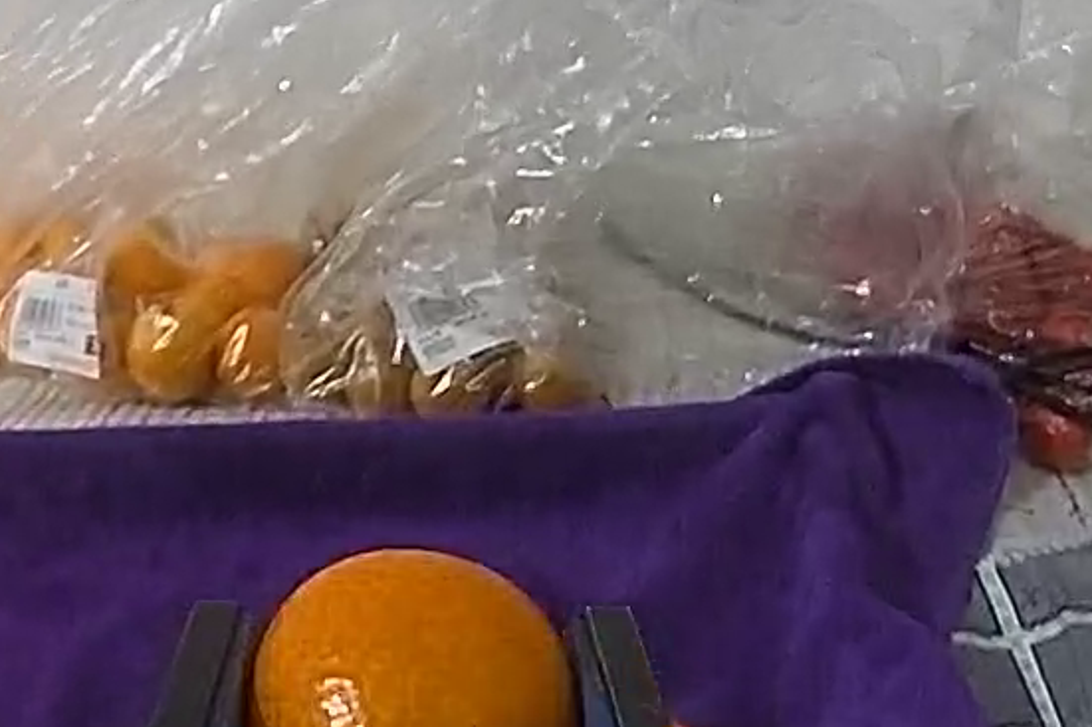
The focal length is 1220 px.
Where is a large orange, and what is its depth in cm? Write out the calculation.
Location: (415, 694)
Opposite edges: (248, 726), (575, 726)
Apparent size = 575 - 248 = 327 px
True size: about 2.9 cm
Depth = focal length * true size / apparent size = 1220 * 2.9 / 327 = 10.8 cm
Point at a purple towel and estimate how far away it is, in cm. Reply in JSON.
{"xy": [789, 541], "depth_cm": 29.7}
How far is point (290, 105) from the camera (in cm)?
44.4
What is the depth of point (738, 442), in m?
0.329
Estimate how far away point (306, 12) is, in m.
0.440
